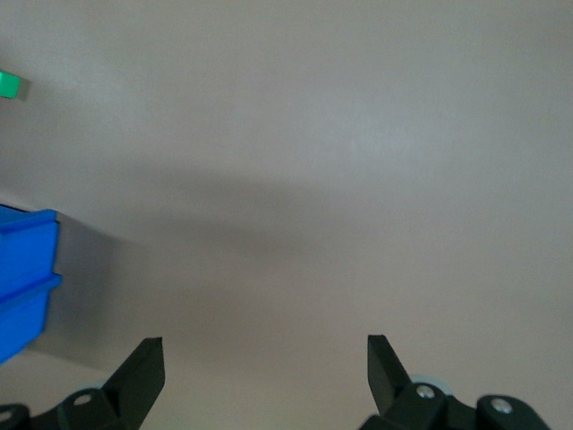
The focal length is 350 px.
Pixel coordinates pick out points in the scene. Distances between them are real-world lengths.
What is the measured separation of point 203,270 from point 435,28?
1.740ft

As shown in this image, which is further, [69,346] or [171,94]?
[69,346]

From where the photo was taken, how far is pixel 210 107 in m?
0.554

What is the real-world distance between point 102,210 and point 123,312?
19.0 centimetres

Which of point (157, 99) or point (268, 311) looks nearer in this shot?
point (157, 99)

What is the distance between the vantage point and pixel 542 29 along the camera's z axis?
19.34 inches

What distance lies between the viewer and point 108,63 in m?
0.555

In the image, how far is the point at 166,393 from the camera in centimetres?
65.8

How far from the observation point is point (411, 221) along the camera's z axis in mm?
559

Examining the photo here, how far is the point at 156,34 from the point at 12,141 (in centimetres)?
31.7

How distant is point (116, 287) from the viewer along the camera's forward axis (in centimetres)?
62.7

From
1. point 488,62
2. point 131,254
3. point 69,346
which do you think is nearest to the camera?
point 488,62

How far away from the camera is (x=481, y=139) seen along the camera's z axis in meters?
0.526

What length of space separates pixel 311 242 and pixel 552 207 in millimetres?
382

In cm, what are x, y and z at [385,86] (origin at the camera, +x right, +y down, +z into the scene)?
(14.7, -19.7, 52.4)

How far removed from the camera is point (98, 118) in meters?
0.573

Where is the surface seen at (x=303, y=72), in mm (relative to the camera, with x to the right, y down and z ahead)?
(23, -222, 531)

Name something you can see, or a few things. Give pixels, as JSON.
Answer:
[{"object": "green cube", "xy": [10, 85]}]
